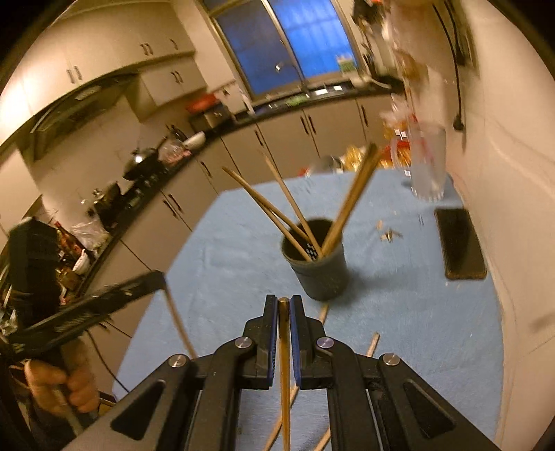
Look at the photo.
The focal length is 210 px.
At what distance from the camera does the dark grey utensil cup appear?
25.0 centimetres
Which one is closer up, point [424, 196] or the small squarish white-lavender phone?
Small squarish white-lavender phone not visible
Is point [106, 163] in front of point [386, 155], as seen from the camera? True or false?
False
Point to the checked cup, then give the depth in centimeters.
Not found
